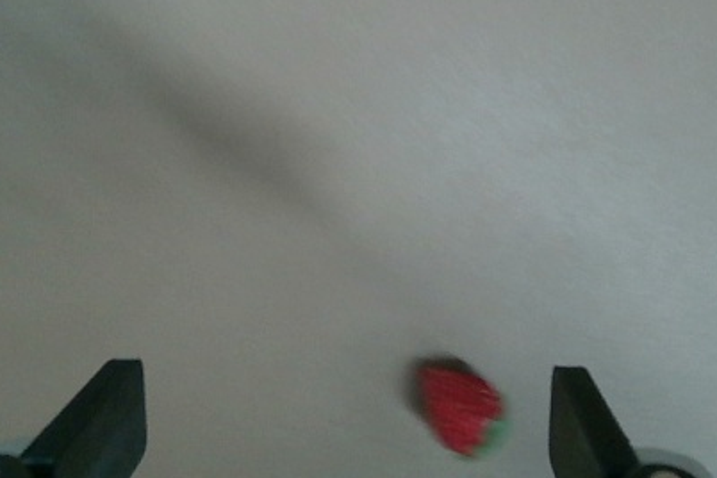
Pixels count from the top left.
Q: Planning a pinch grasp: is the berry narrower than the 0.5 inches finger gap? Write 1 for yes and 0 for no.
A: 0
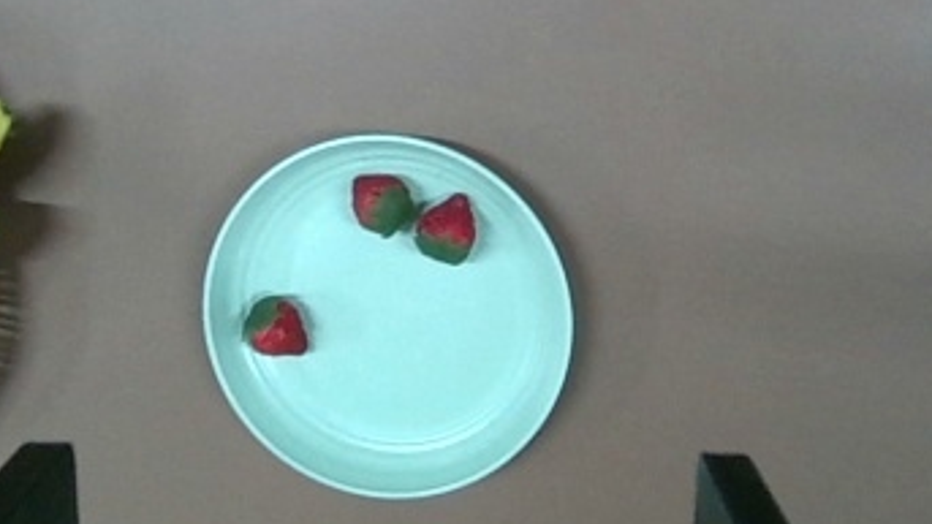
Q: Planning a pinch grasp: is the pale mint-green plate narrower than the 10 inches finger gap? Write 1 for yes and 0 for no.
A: 1
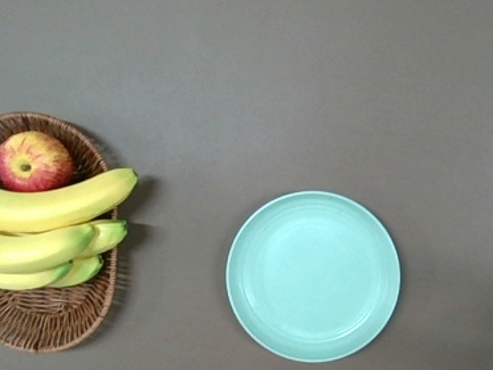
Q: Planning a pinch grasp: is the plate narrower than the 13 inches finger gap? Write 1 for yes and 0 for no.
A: 1
